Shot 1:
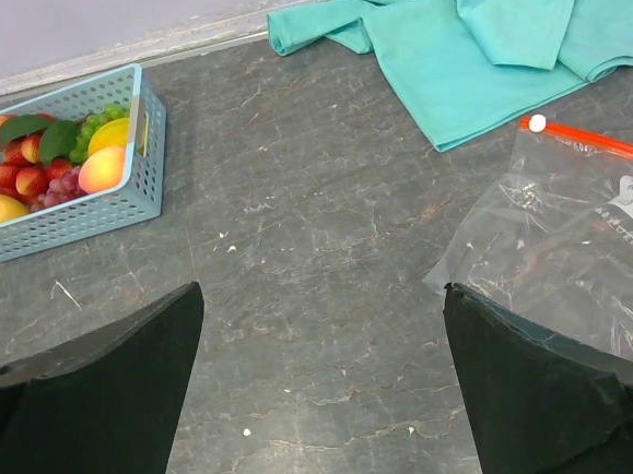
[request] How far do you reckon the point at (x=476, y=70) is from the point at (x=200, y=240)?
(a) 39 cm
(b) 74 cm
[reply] (a) 39 cm
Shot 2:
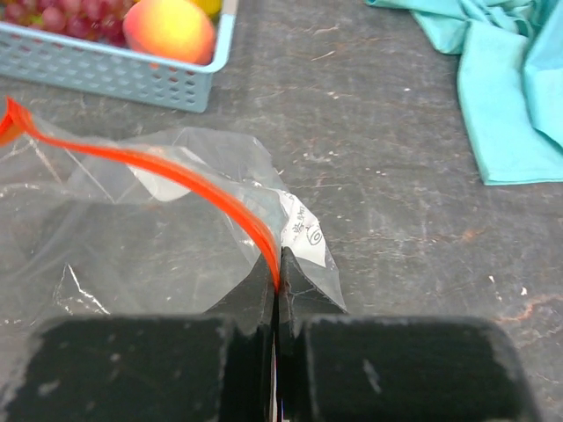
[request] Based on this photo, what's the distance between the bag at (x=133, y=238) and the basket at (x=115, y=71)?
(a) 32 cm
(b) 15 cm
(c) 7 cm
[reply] (b) 15 cm
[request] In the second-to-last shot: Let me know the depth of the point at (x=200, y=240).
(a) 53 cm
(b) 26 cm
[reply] (a) 53 cm
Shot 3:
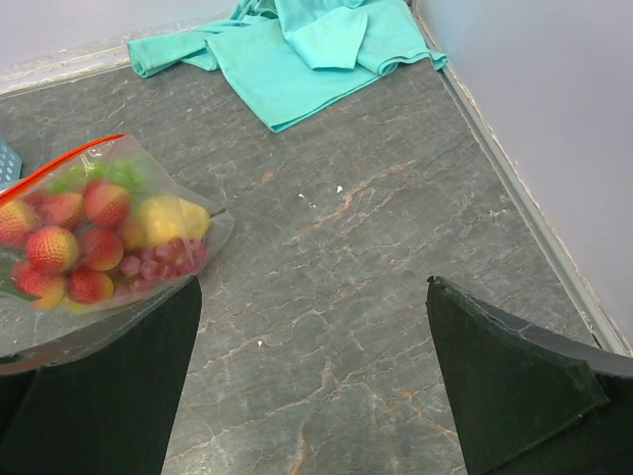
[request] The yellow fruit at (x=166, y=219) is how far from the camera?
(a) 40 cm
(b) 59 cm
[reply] (a) 40 cm
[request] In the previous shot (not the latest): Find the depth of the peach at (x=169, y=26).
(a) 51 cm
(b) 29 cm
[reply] (b) 29 cm
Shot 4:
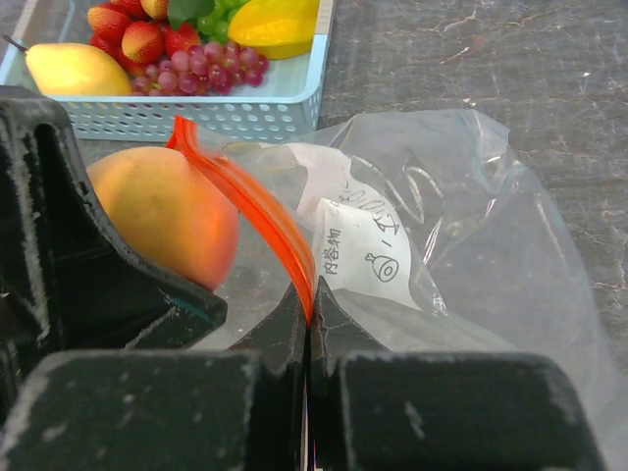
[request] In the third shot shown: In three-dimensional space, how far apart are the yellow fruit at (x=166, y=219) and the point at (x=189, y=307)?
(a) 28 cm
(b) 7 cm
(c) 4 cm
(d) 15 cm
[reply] (a) 28 cm
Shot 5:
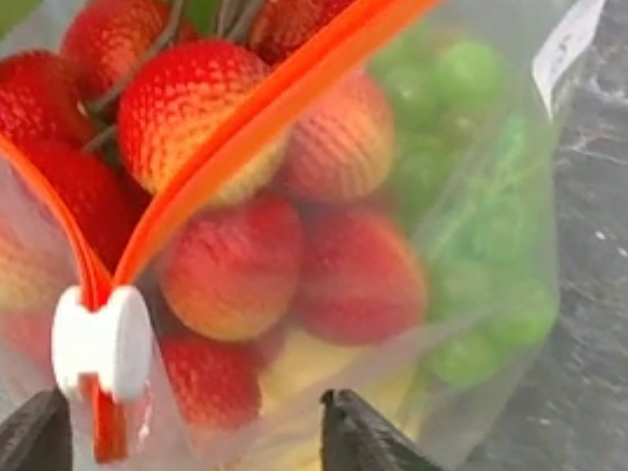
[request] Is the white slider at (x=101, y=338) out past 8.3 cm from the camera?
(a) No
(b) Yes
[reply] (b) Yes
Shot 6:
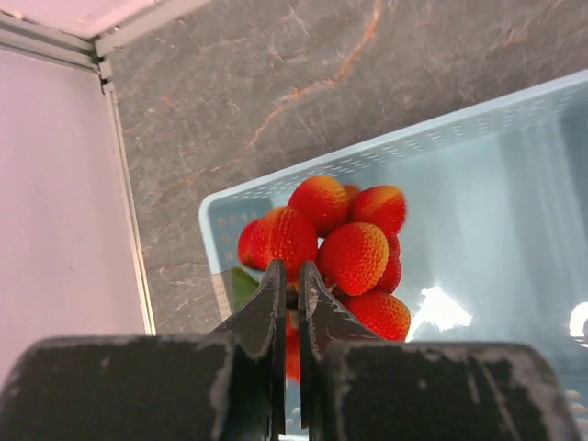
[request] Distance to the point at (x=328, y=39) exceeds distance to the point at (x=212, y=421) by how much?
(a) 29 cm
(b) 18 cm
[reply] (a) 29 cm
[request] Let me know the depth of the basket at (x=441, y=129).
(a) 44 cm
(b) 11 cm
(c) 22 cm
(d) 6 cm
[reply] (c) 22 cm
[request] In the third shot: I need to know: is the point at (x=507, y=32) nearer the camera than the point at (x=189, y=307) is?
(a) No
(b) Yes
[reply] (a) No
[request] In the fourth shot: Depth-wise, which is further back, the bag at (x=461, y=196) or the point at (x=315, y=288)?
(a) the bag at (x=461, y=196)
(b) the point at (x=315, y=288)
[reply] (a) the bag at (x=461, y=196)
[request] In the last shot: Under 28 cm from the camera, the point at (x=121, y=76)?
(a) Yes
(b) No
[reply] (b) No
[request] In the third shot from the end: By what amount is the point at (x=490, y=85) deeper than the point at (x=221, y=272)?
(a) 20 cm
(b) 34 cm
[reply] (a) 20 cm
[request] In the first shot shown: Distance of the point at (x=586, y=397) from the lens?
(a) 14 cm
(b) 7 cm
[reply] (b) 7 cm
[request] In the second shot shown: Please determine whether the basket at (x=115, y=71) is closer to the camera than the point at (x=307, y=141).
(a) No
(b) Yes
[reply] (b) Yes
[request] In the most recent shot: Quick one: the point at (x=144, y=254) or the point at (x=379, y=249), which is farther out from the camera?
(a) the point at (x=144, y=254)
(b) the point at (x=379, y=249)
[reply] (a) the point at (x=144, y=254)
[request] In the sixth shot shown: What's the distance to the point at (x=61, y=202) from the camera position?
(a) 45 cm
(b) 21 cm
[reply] (a) 45 cm
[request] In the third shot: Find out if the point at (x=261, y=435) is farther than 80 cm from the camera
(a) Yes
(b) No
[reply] (b) No
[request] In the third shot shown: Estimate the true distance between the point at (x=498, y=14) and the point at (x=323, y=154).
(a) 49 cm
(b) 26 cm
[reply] (b) 26 cm
